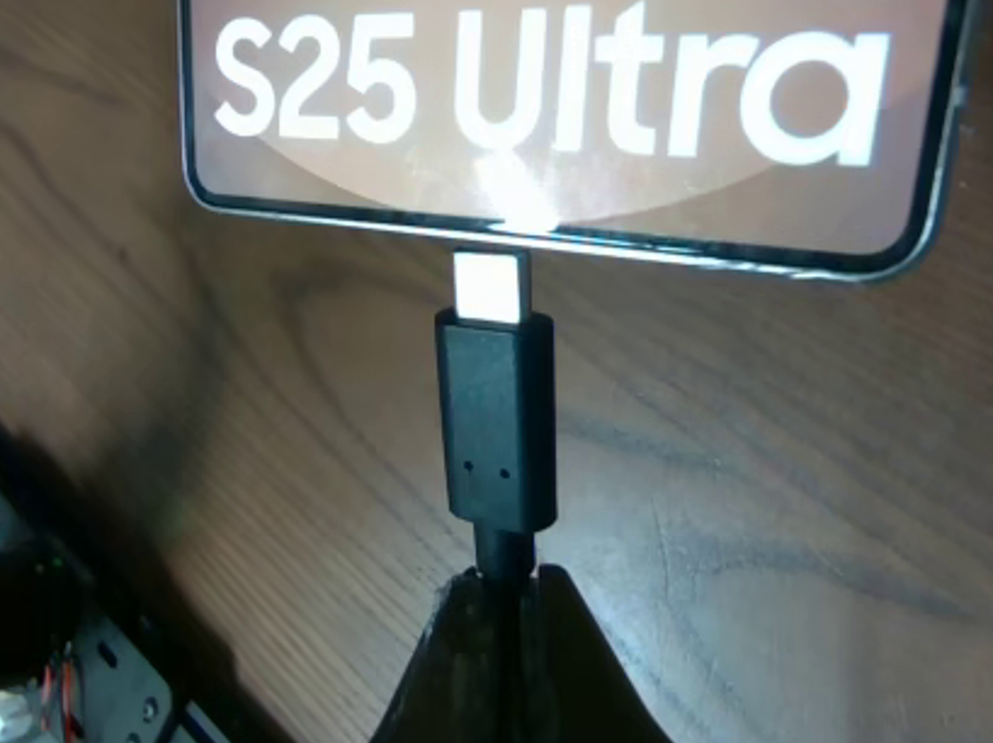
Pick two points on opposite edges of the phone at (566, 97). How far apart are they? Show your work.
True span ≈ 7.9 cm
Endpoints: (183, 97), (965, 97)
Apparent span = 965 - 183 = 782 px
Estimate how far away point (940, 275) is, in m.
0.24
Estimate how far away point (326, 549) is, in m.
0.34
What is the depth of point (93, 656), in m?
0.37
